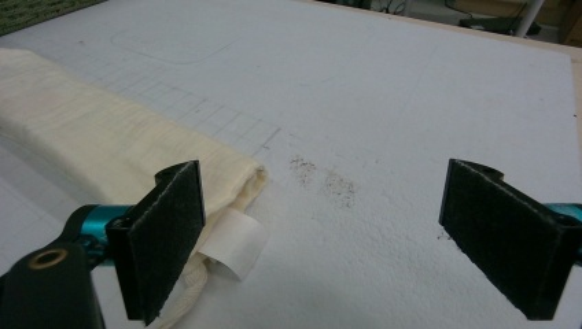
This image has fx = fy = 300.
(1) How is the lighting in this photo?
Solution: The lighting is fairly dim and soft, with a cool, greyish tone.
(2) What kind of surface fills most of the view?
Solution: A white tabletop with faint marks
(3) Camera distance of the cloth at (103, 137)?
Solution: 0.196 metres
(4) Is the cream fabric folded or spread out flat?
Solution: Folded
